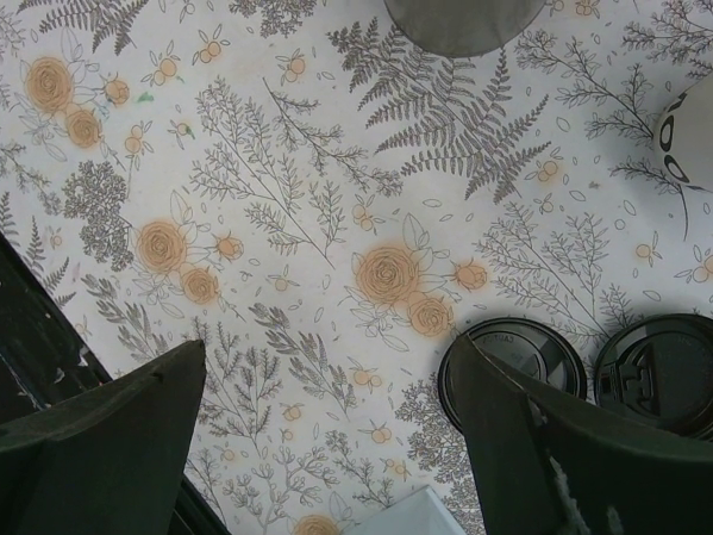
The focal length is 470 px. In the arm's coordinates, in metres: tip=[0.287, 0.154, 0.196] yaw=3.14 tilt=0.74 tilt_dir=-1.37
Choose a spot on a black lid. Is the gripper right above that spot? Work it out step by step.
Black lid: pixel (529, 346)
Spot straight below the gripper: (378, 280)
Error right in the image: about 0.102 m
Error up in the image: about -0.042 m
Image right, in the arm's axes = (cos(yaw), sin(yaw)) = (cos(3.14), sin(3.14)) = (-1.000, 0.002)
Image up, in the arm's axes = (-sin(yaw), cos(yaw)) = (-0.002, -1.000)
Move = error right * image right + error up * image up = 0.102 * (-1.000, 0.002) + (-0.042) * (-0.002, -1.000) = (-0.102, 0.042) m
Goal = tip + move = (0.287, 0.154) + (-0.102, 0.042) = (0.185, 0.196) m
Distance to move = sqrt((-0.102)^2 + 0.042^2) = 0.110 m
Lined up (within 0.02 m)? 0.110 >= 0.02, so no
